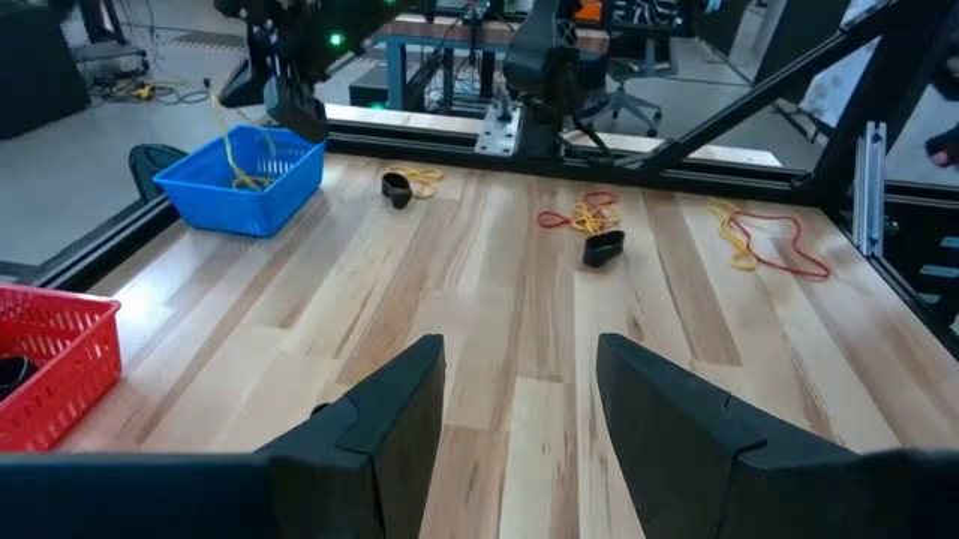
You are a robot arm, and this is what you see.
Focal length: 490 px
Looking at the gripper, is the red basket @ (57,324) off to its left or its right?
Left.
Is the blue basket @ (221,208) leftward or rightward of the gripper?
Left.
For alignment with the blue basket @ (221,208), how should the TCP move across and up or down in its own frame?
Left 10.2 in, down 1.7 in.
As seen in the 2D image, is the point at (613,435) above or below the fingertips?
Below.
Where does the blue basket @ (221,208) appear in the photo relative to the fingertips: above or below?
Above.
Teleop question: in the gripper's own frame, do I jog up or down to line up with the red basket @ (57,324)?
Down.
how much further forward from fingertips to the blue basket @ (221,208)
13.8 in.
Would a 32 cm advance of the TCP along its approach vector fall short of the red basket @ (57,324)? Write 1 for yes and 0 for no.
0
